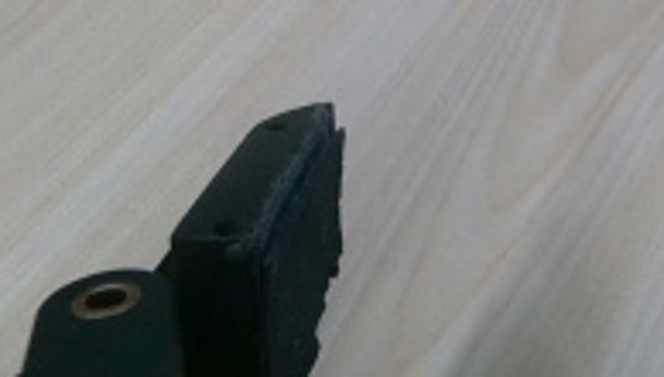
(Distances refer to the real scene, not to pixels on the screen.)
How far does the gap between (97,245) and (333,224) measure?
3.22 inches

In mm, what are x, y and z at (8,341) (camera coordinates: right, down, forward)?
(-60, 28, 159)

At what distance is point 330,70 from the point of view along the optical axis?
18.3 centimetres

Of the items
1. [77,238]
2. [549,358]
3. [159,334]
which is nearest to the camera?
[159,334]

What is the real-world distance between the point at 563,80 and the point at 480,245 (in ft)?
0.161

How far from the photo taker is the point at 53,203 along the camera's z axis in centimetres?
17.2

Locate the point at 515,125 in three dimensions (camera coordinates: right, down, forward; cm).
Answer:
(4.3, -1.5, 17.1)

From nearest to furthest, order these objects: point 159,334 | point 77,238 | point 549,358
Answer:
point 159,334 < point 549,358 < point 77,238

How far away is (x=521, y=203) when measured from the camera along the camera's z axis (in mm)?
162

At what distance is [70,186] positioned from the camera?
0.570ft

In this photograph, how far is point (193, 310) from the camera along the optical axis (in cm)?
7.6

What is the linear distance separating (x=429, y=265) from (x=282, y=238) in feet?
0.274

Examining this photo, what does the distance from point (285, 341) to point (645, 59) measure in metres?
0.136

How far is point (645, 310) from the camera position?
148 millimetres

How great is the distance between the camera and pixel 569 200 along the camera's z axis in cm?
16.1

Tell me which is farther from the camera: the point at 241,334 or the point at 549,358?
the point at 549,358

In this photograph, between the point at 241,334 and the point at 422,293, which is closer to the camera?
the point at 241,334

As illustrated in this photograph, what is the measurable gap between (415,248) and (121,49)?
0.089 meters

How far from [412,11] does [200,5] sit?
0.054 metres

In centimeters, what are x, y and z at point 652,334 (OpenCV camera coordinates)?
(6.5, 3.0, 14.5)

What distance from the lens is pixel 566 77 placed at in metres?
0.176

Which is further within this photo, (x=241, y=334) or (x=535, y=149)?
(x=535, y=149)

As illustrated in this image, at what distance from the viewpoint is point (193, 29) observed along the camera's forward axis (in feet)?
0.632
